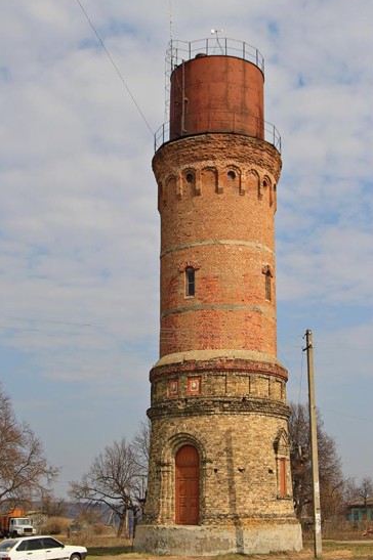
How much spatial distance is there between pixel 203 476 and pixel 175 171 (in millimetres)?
12046

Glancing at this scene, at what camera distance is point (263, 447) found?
26.4m

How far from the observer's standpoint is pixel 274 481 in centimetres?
2625

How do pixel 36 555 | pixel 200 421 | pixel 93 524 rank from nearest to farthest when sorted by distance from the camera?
pixel 36 555 < pixel 200 421 < pixel 93 524

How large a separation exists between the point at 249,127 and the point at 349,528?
4117cm

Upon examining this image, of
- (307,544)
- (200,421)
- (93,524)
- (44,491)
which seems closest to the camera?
(200,421)

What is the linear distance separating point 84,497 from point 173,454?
37.5 meters

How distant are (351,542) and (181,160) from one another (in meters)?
22.6

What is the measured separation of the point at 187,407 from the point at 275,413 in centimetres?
330

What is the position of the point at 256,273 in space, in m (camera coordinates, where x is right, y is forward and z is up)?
(2.73, 28.61, 0.24)

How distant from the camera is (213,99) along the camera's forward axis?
99.0 feet

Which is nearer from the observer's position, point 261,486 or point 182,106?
point 261,486

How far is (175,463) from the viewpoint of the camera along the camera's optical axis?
26955 mm

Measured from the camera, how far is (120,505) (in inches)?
2413

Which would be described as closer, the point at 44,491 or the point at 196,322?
the point at 196,322

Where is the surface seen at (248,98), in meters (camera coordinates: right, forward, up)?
(2.58, 30.67, 7.55)

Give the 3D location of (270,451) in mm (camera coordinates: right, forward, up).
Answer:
(3008, 26501, -6199)

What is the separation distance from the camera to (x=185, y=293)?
2842cm

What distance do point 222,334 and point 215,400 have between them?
252 cm

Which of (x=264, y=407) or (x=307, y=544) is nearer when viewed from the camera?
(x=264, y=407)

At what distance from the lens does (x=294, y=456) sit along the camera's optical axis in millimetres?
34479

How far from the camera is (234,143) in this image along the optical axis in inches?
1151

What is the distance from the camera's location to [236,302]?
91.2 feet
